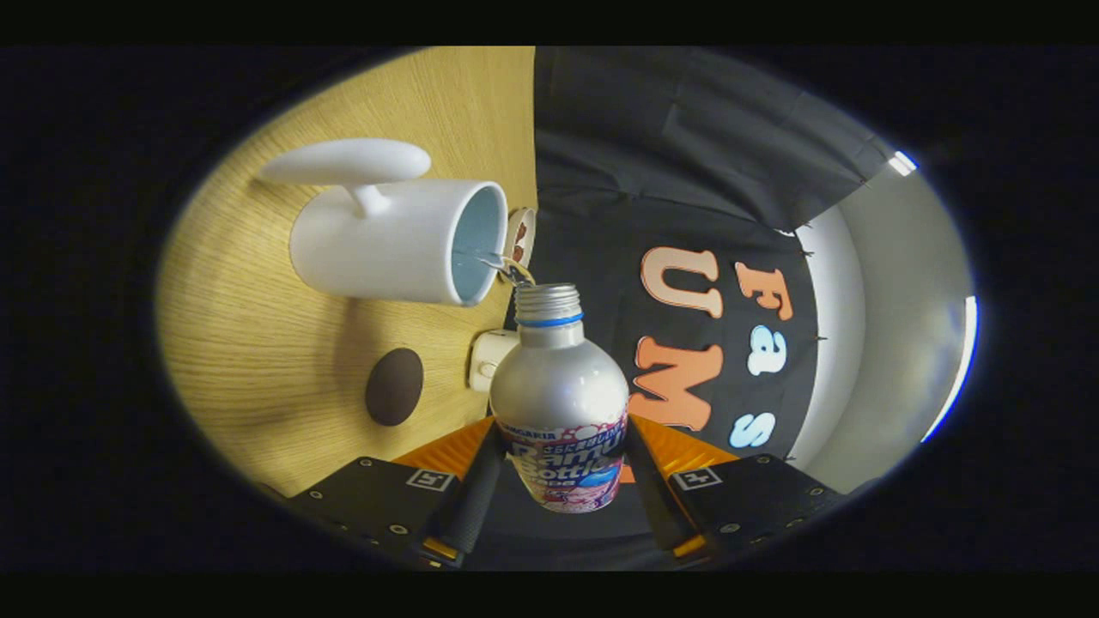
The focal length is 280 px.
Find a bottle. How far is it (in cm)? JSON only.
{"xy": [559, 391], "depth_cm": 10.3}
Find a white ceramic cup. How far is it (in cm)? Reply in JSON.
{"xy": [383, 234], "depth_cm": 8.5}
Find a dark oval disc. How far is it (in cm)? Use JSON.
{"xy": [395, 384], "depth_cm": 22.6}
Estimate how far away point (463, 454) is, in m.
0.10
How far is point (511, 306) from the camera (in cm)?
65.2
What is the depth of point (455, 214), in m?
0.09
